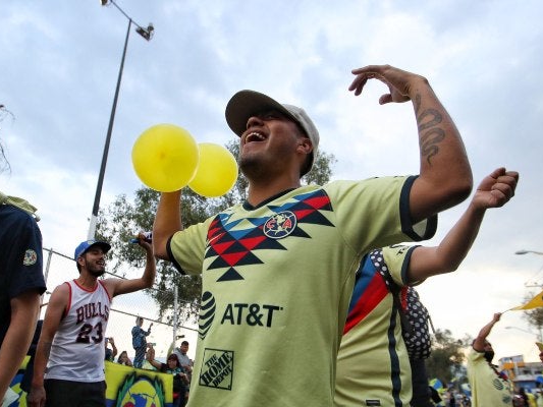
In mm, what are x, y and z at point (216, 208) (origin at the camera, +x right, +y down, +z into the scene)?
(-2494, 208, 21320)

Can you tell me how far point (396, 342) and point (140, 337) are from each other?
8.18 metres

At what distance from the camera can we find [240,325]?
1531 mm

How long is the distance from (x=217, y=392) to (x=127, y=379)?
17.4ft

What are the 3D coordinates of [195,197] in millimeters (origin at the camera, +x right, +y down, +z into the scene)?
(-3446, -253, 21219)

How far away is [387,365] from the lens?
8.21 ft

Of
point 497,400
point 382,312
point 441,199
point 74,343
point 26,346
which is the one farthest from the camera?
point 497,400

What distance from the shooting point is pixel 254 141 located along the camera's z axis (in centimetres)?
213

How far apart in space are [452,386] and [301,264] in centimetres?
5286

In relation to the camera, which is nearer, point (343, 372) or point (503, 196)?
point (503, 196)

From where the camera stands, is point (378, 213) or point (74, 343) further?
point (74, 343)

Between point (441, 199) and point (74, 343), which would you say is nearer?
point (441, 199)

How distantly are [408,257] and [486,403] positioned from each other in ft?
12.5

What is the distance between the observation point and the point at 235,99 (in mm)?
2249

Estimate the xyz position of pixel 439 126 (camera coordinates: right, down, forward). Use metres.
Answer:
(0.54, -0.25, 1.49)

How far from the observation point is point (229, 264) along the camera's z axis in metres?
1.70

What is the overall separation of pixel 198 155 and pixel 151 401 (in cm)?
513

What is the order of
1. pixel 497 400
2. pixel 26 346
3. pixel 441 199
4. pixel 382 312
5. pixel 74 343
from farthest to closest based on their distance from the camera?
pixel 497 400 > pixel 74 343 > pixel 382 312 > pixel 26 346 > pixel 441 199

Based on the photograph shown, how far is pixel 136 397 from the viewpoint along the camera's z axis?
6298 mm

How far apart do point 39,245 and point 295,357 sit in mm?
1591

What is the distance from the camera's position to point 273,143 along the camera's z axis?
2.08m

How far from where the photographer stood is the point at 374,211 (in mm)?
1535

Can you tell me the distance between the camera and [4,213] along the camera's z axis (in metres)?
2.38
